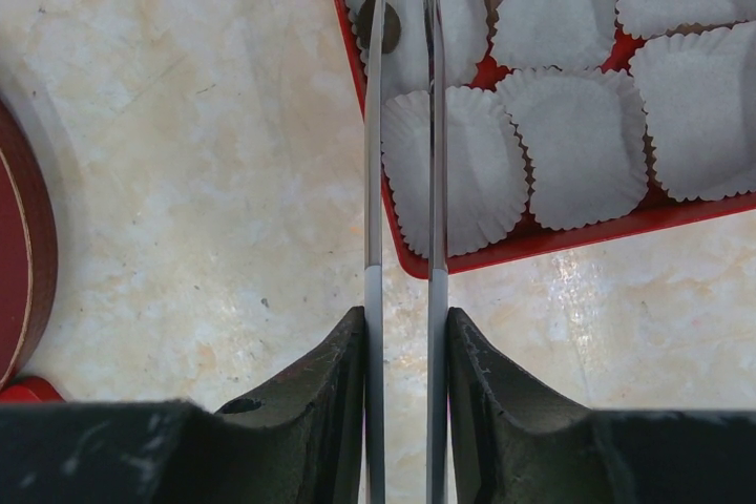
**Question:** Sweeping right in the camera image, does the gripper travel away from or toward the white paper cup at pixel (714,78)?
**Answer:** Toward

**Question:** Pushing the white paper cup at pixel (714,78) from its left side in the image, would it travel toward the middle or the edge of the photo?
**Answer:** The edge

